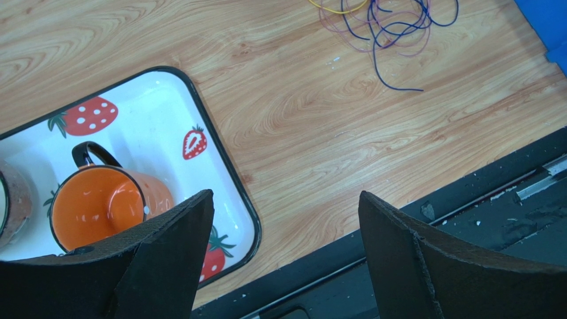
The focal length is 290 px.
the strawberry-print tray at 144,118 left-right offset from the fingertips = 7.1 inches left.
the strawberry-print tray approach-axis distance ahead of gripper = 7.5 inches.
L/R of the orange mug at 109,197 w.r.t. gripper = Left.
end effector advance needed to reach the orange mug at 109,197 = 3.9 inches.
